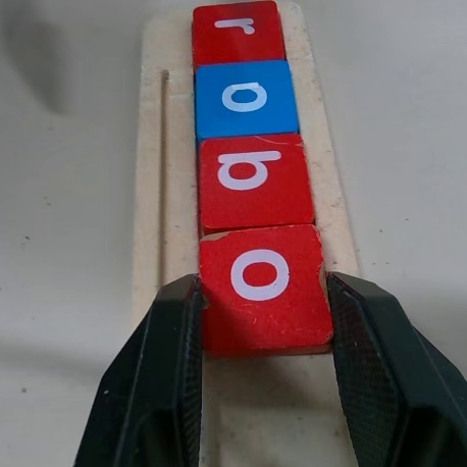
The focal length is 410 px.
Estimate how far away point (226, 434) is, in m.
0.09
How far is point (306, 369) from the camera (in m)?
0.10
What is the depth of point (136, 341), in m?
0.07
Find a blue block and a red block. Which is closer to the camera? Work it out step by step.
Blue block: at (245, 99), depth ≈ 12.3 cm
Red block: at (263, 277), depth ≈ 9.3 cm
Comparison: 9.3 < 12.3
Answer: red block
